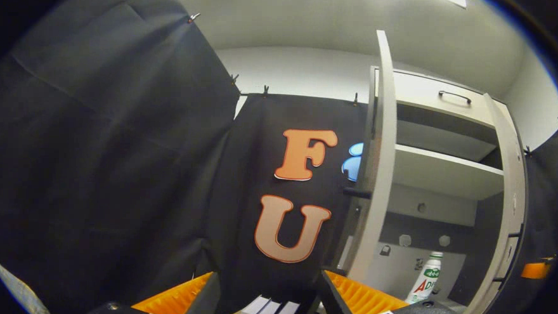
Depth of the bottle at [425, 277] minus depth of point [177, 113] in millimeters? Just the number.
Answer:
-414
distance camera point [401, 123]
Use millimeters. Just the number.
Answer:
588
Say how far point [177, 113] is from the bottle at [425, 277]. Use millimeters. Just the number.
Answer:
1047
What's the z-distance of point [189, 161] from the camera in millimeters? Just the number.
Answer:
835
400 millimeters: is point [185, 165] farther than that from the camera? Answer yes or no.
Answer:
Yes
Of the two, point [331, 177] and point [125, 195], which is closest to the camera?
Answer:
point [125, 195]
